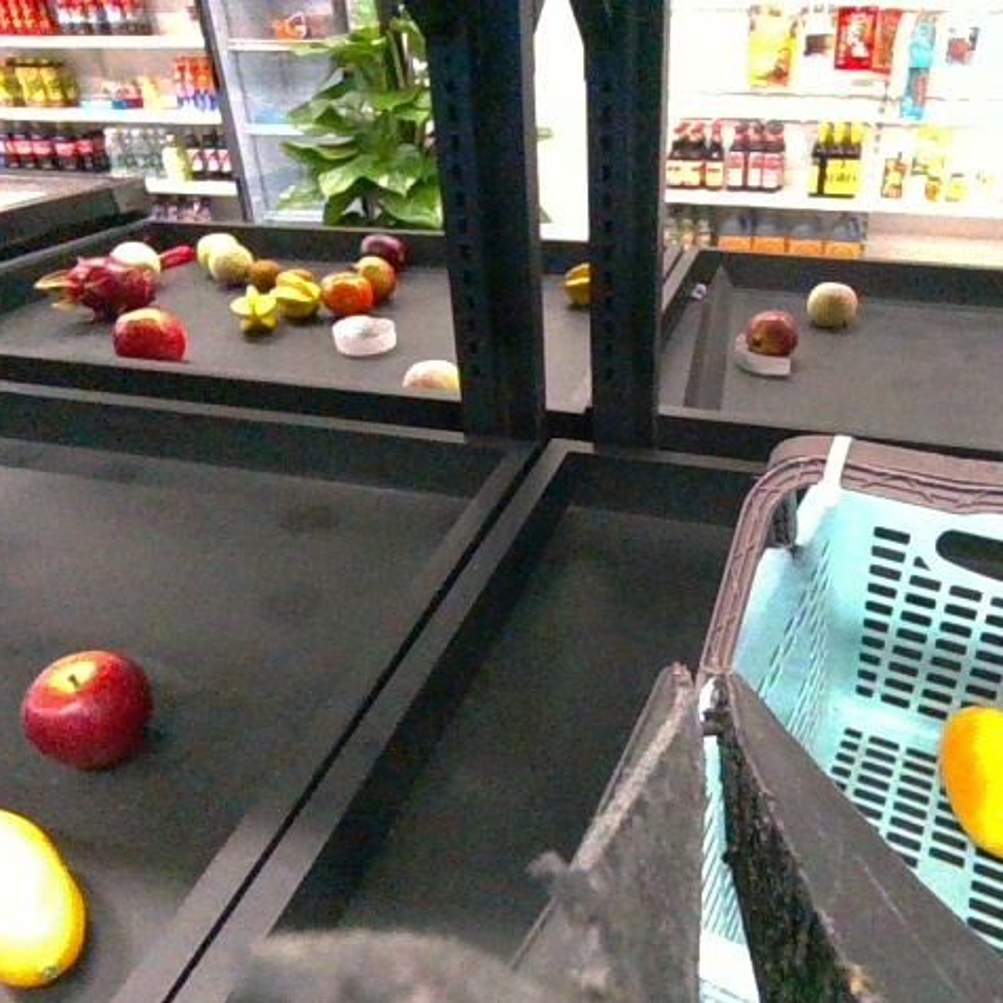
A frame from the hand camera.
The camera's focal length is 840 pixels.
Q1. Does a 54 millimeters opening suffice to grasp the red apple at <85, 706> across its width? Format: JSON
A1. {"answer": false}

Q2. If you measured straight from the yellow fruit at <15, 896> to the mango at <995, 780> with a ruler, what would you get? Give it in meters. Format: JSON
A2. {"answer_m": 0.600}

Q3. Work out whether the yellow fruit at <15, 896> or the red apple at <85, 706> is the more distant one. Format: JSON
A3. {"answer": "red apple"}

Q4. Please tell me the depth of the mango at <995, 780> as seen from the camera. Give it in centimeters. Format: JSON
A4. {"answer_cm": 53.7}

